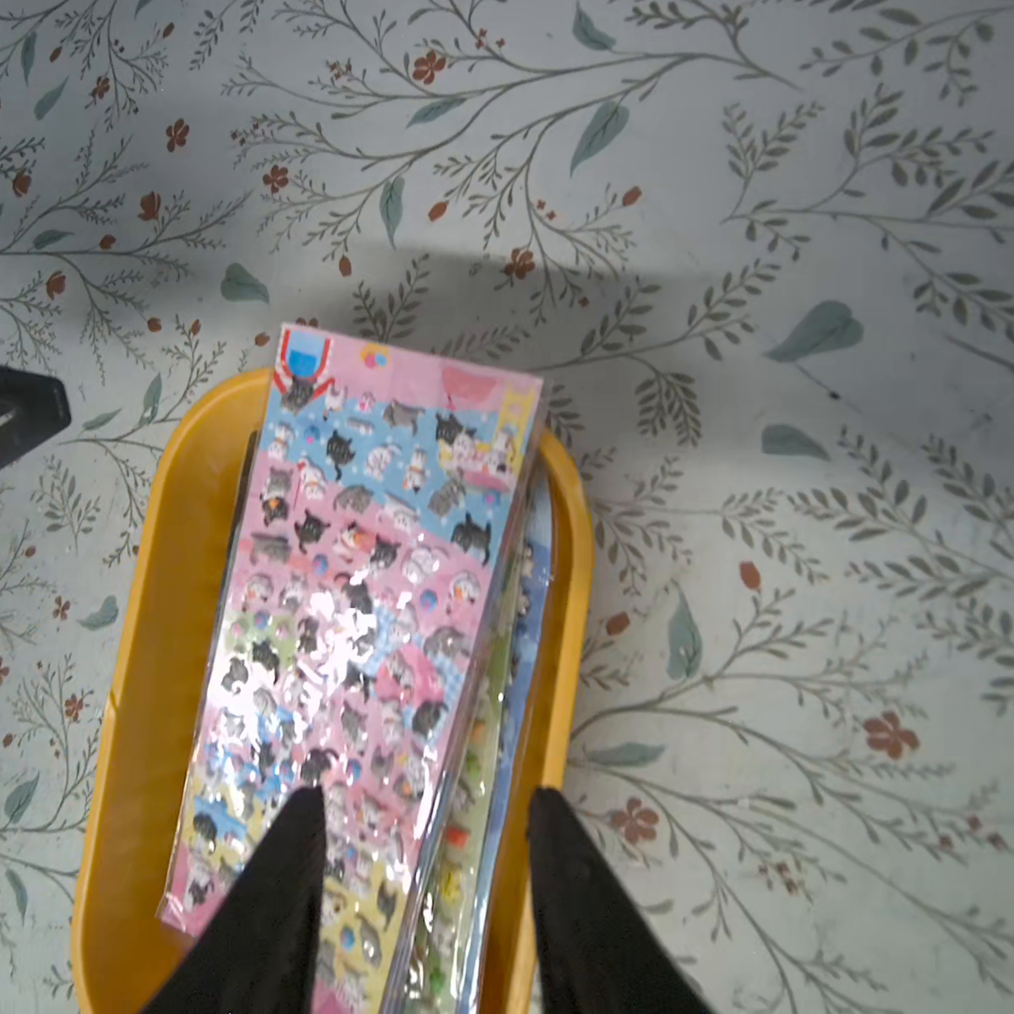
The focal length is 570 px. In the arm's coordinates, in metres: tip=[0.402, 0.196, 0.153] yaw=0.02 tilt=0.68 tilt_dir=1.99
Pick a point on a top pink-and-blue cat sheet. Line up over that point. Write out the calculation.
Top pink-and-blue cat sheet: at (397, 438)
Going straight down, the gripper lands at: (519, 712)
Error right in the image ~ -0.035 m
Error up in the image ~ 0.081 m
Image right, in the arm's axes = (cos(yaw), sin(yaw)) = (cos(0.02), sin(0.02)) = (1.000, 0.020)
Image up, in the arm's axes = (-sin(yaw), cos(yaw)) = (-0.020, 1.000)
Move = error right * image right + error up * image up = -0.035 * (1.000, 0.020) + 0.081 * (-0.020, 1.000) = (-0.037, 0.080) m
Target = tip + move = (0.402, 0.196) + (-0.037, 0.080) = (0.365, 0.276) m
Distance to move = sqrt((-0.037)**2 + 0.080**2) = 0.088 m
Lined up before the move (within 0.02 m)? 0.088 >= 0.02, so no
